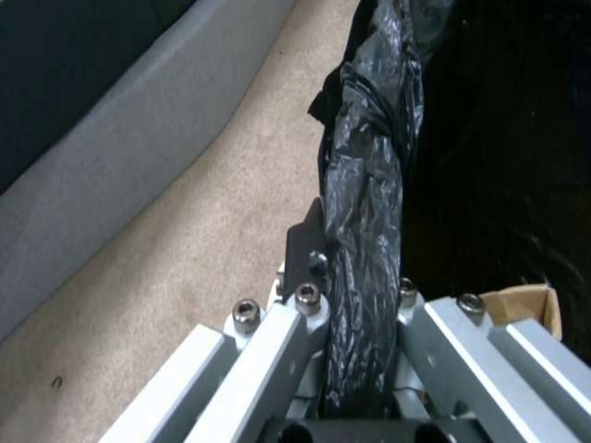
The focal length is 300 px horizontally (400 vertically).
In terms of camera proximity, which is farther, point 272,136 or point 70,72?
point 272,136

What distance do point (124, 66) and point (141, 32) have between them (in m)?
0.05

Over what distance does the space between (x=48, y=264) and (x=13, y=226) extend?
82 mm

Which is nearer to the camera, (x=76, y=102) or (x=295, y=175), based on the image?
(x=76, y=102)

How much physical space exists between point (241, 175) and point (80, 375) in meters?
0.36

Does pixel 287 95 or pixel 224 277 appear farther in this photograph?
pixel 287 95

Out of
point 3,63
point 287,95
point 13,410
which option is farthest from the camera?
point 287,95

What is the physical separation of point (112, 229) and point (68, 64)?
231mm

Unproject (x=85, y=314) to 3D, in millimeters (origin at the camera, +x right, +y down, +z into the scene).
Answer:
(-355, 117, 500)

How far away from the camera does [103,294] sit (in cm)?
51.2

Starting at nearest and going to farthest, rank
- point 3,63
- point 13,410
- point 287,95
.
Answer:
point 3,63 → point 13,410 → point 287,95

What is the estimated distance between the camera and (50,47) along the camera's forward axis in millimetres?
387

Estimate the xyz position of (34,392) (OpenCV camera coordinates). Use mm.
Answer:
(-404, 197, 455)

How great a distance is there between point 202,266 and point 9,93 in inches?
11.68

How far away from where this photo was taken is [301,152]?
22.43 inches

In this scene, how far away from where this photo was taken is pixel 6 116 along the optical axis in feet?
1.21

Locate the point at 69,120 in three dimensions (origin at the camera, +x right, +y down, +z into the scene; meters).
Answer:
(-0.328, -0.113, 0.428)

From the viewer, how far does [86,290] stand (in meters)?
0.52

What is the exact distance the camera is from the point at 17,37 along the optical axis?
14.03 inches

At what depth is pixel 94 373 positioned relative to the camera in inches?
17.54

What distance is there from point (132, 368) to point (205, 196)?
9.84 inches

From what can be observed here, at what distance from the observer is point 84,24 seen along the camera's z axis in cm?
41.1

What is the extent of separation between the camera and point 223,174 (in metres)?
0.59
